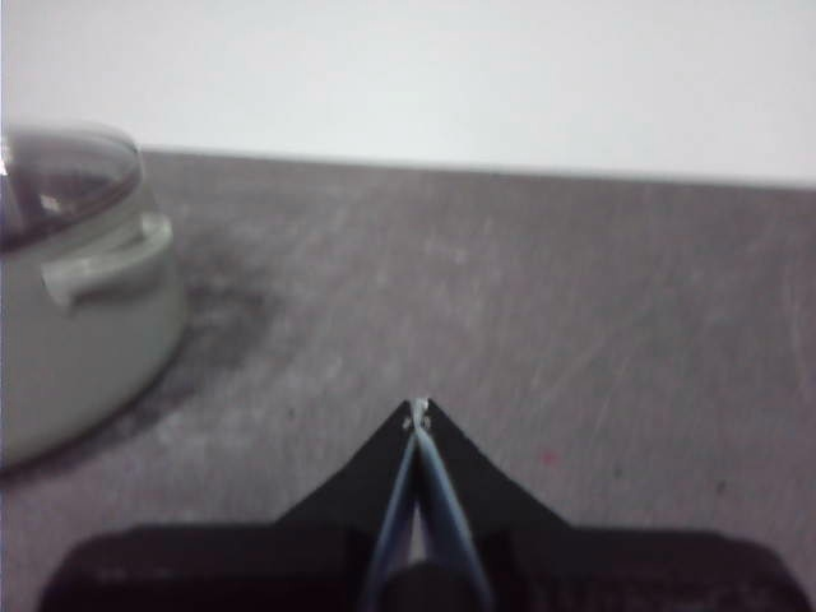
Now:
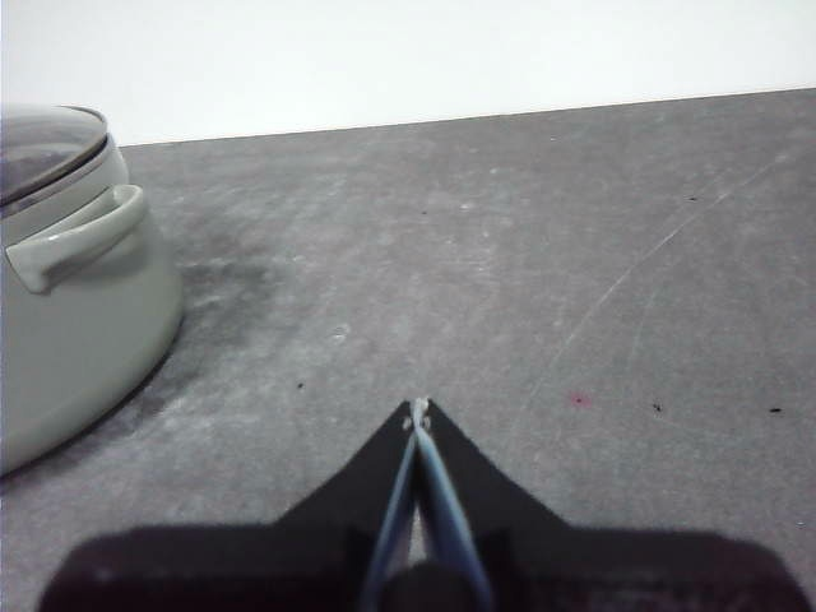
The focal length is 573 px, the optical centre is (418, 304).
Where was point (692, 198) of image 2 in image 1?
[668, 276]
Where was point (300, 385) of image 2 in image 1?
[291, 413]
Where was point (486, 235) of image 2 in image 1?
[476, 287]
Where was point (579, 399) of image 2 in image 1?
[549, 457]
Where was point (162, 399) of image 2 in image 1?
[158, 412]
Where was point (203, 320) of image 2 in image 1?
[202, 338]
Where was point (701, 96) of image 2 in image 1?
[685, 177]
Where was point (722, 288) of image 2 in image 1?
[685, 367]
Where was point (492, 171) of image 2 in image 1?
[487, 225]
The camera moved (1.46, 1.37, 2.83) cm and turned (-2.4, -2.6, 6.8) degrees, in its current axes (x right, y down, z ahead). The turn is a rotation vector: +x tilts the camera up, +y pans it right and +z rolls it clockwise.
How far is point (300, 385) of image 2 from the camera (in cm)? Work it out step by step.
Match in image 1: (291, 413)
Lens distortion: small
With the camera's turn undone = (291, 413) rotated by (2.4, 2.6, -6.8) degrees = (331, 400)
Shift in x = 331 - 300 = 31 px
Pixels from centre = 331 - 418 = -87 px
Depth = (focal length × move right - pixels from centre × move ahead) / shift = (573 × 1.46 - (-87) × 2.83) / 31 = (836.58 - (-246.21)) / 31 = 1082.79 / 31 = 34.9 cm
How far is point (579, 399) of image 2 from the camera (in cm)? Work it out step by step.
Match in image 1: (549, 457)
Lens distortion: small
With the camera's turn undone = (549, 457) rotated by (2.4, 2.6, -6.8) degrees = (591, 415)
Shift in y = 415 - 399 = 16 px
Pixels from centre = 415 - 304 = 111 px
Depth = (focal length × move down - pixels from centre × move ahead) / shift = (573 × 1.37 - 111 × 2.83) / 16 = (785.01 - 314.13) / 16 = 470.88 / 16 = 29.4 cm
